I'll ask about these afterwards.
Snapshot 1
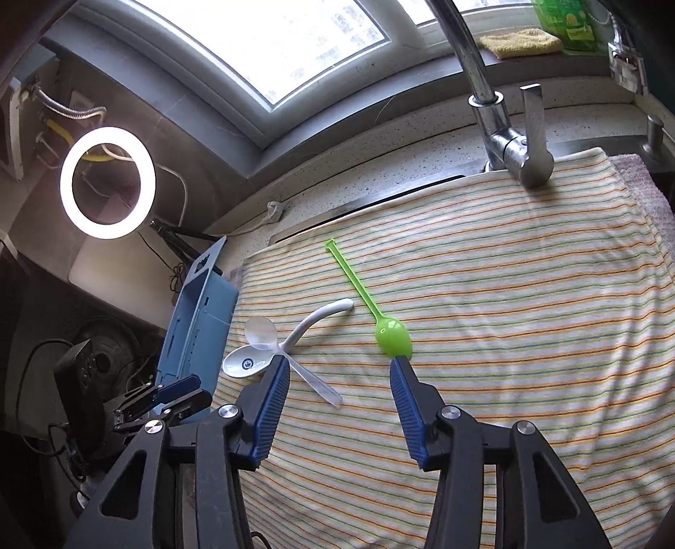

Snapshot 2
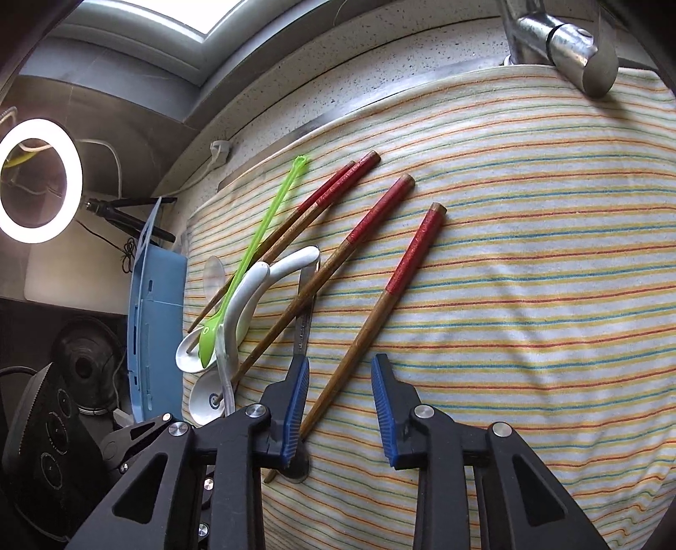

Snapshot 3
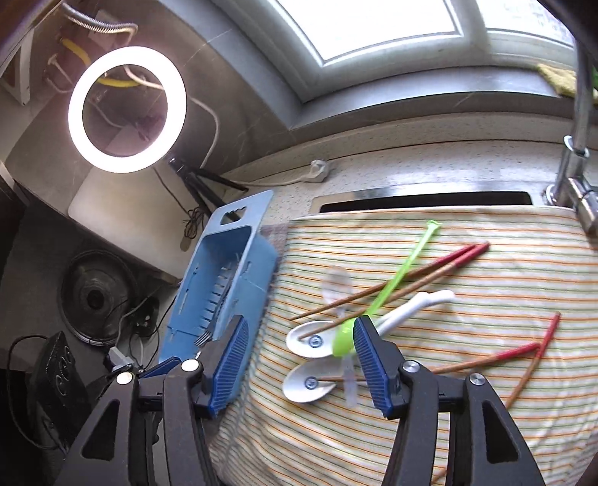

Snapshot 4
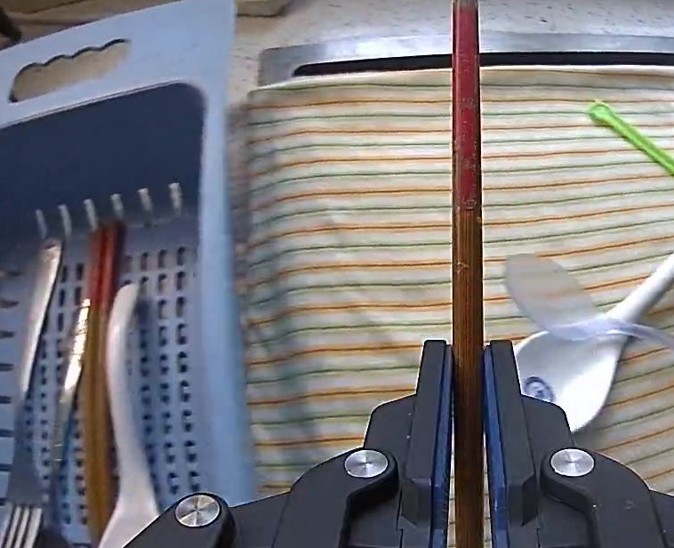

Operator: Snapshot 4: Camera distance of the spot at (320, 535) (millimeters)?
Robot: The depth is 68mm.
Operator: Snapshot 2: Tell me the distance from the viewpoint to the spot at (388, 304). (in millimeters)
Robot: It's roughly 117mm from the lens.
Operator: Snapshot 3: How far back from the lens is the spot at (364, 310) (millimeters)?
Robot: Its depth is about 211mm.
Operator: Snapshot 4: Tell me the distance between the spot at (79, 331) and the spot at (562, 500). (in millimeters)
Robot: Estimated: 240mm.
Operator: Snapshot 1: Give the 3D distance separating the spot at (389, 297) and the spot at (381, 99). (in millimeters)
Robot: Looks like 298mm.
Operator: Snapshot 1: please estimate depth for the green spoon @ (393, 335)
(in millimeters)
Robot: Estimated at 189mm.
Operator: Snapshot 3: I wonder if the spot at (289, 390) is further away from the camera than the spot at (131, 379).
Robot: yes
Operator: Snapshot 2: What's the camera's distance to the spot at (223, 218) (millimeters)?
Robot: 231mm.
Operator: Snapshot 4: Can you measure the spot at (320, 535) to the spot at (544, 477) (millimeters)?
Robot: Around 34mm, point to point.
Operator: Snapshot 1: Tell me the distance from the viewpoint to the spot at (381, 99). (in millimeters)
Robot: I'd estimate 322mm.
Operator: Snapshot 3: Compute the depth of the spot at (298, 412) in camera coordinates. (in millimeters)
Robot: It's about 199mm away.
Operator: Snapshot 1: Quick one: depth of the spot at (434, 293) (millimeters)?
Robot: I'd estimate 193mm.
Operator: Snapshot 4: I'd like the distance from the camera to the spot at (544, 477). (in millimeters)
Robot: Maybe 75mm.
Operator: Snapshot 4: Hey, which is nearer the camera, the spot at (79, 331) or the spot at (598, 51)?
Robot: Closer: the spot at (79, 331)
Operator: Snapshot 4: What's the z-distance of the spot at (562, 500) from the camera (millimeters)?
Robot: I'd estimate 72mm.
